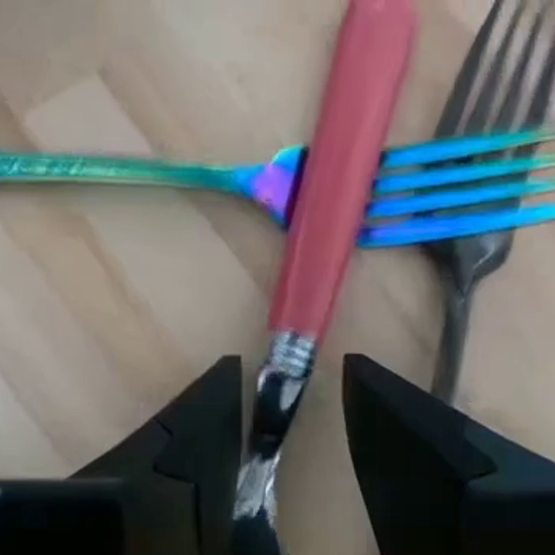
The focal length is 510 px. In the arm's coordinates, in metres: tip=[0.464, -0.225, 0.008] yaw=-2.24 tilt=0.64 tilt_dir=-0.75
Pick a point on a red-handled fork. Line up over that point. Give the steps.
Red-handled fork: pixel (345, 187)
Going straight down, the gripper lands at: (298, 372)
Offset right in the image: about 0.010 m
Offset up in the image: about 0.040 m
Image right, in the arm's axes = (cos(yaw), sin(yaw)) = (cos(-2.24), sin(-2.24)) = (-0.620, -0.784)
Image up, in the arm's axes = (-sin(yaw), cos(yaw)) = (0.784, -0.620)
Move = offset right * image right + offset up * image up = 0.010 * (-0.620, -0.784) + 0.040 * (0.784, -0.620) = (0.025, -0.033) m
Goal = tip + move = (0.464, -0.225) + (0.025, -0.033) = (0.489, -0.258) m
Distance to move = sqrt(0.025^2 + (-0.033)^2) = 0.041 m
Lined up before moving (within 0.02 m)? 0.041 >= 0.02, so no
